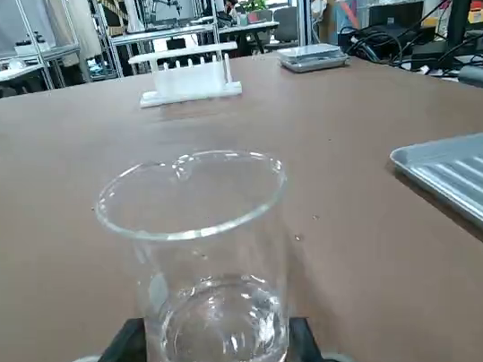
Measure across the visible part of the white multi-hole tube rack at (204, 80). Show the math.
Physical span ≈ 10.1 cm
Opposite edges: (181, 49), (188, 99)
Apparent span = √((188 - 181)² + (99 - 49)²) = 50 px
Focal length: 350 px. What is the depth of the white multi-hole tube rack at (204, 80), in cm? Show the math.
Depth = focal length · physical span / apparent span = 350 · 10.1 / 50 = 70.7 cm
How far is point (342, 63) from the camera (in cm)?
87.0
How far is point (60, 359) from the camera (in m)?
0.19
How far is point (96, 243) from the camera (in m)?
0.29
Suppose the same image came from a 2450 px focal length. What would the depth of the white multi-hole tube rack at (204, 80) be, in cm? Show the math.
Depth = focal length · physical span / apparent span = 2450 · 10.1 / 50 = 494.9 cm
